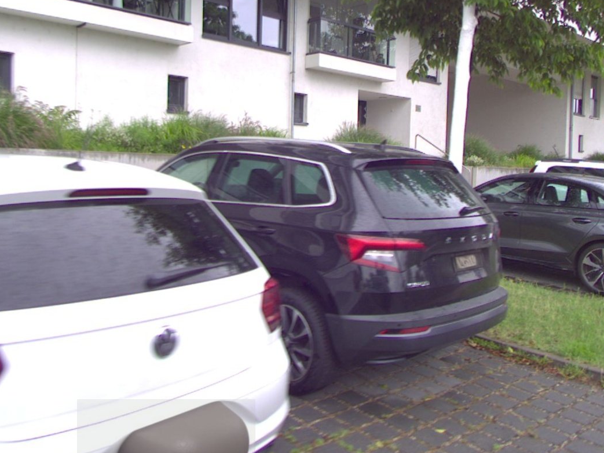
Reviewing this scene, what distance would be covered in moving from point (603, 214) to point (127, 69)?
9.59 metres

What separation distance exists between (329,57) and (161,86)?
5.16 metres

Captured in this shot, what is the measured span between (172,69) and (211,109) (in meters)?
1.41

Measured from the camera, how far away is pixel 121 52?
481 inches

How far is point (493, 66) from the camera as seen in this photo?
792cm

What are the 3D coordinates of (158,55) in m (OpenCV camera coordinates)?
(-3.30, -3.78, 12.83)

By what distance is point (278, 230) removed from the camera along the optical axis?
12.7ft

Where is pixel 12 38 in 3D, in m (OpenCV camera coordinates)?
(-5.65, -3.50, 10.64)

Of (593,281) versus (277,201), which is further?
(593,281)

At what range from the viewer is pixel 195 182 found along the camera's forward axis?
2606 millimetres

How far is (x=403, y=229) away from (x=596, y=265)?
5.21 meters

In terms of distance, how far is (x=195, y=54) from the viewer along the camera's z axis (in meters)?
13.5

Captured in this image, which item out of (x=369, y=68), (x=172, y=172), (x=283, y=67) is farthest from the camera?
(x=369, y=68)

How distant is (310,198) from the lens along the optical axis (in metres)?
3.73

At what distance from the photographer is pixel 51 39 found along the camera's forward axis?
11169 mm

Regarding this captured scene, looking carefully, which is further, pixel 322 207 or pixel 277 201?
pixel 277 201

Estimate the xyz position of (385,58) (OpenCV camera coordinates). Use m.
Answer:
(2.59, -5.09, 17.88)

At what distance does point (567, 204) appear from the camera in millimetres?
7793

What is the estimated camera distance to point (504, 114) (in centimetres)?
3186

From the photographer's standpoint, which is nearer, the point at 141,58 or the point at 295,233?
the point at 295,233

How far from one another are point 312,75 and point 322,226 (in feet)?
43.4

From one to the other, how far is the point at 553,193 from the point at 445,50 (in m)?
2.42

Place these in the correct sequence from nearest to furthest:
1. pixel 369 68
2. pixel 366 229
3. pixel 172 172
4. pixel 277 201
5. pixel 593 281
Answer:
pixel 172 172 < pixel 366 229 < pixel 277 201 < pixel 593 281 < pixel 369 68
